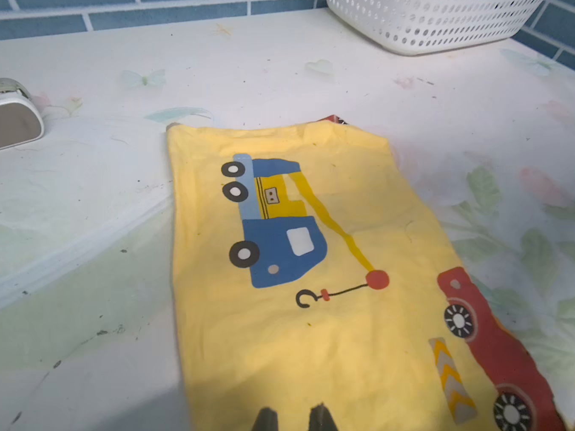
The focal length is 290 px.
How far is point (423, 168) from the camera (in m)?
0.25
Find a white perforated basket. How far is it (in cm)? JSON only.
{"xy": [419, 14], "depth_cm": 33.2}
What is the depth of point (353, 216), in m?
0.20
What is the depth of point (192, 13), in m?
0.38
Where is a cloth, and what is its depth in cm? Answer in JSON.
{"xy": [331, 303], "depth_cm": 15.9}
